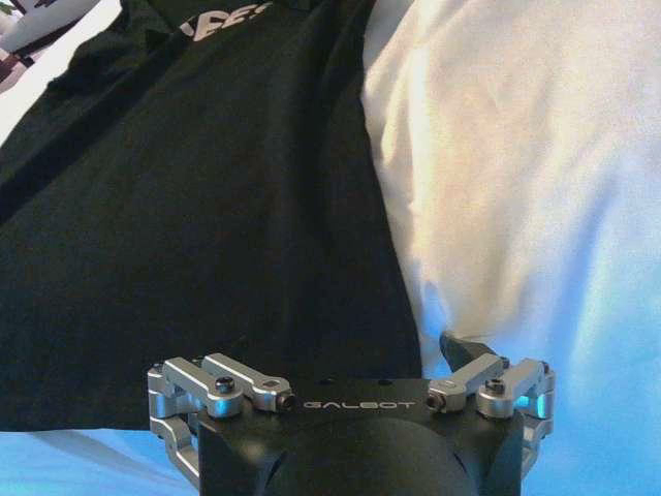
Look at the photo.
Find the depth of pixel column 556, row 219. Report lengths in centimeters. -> roughly 18.0 centimeters
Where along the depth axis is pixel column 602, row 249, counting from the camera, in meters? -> roughly 0.168 meters
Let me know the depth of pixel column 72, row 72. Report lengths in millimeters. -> roughly 503 millimeters
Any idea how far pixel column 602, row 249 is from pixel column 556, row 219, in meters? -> roughly 0.022 meters
